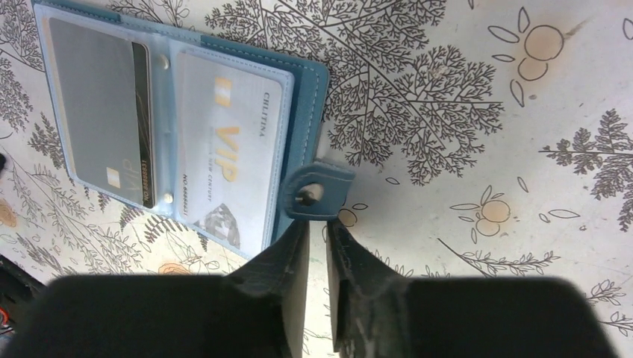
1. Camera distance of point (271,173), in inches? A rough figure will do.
About 6 inches
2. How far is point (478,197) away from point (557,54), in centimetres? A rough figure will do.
About 5 centimetres
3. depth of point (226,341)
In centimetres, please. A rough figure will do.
About 4 centimetres
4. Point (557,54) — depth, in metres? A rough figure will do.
About 0.10 metres
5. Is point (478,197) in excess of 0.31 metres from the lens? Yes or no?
No
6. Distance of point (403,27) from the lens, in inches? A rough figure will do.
About 4 inches
